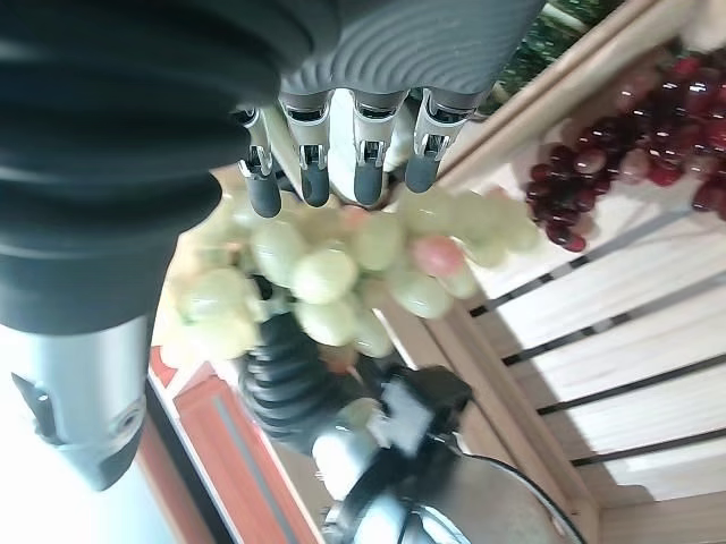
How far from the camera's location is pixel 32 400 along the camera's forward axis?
59 millimetres

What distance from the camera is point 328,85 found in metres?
0.097

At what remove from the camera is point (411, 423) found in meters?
0.147

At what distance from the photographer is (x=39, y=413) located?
61 millimetres

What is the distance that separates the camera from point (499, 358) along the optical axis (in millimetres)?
467

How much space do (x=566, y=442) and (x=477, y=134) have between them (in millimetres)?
396

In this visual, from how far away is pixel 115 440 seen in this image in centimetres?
7.2

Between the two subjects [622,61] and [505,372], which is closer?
[622,61]

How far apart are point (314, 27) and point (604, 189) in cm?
35.6

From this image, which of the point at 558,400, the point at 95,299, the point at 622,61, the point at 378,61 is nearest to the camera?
the point at 95,299

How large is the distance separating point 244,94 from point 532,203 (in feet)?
1.197

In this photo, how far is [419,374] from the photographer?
0.516ft

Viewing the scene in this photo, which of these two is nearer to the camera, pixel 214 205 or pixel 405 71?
pixel 214 205

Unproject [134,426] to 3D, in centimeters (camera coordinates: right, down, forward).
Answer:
(-4.4, 2.9, 7.6)

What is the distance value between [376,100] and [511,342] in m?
0.396

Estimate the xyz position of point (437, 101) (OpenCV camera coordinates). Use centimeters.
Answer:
(3.2, -6.4, 12.5)

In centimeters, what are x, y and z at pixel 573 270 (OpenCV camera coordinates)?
(24.1, -1.7, 38.1)

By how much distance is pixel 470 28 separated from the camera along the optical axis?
0.246ft

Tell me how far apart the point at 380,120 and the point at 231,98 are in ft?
0.337

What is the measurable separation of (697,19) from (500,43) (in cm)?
28.0

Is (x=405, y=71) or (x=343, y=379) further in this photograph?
(x=343, y=379)

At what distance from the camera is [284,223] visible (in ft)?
0.534

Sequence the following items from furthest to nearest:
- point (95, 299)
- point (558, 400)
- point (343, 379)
point (558, 400), point (343, 379), point (95, 299)
